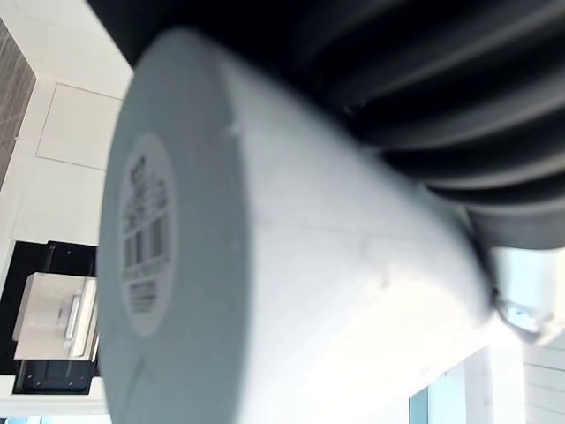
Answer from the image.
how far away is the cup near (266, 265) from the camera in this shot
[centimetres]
4.6
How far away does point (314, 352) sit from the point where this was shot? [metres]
0.050
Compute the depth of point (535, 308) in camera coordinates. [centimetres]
7.2
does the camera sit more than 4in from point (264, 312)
nope
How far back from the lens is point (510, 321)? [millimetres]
77
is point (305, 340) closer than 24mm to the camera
nope
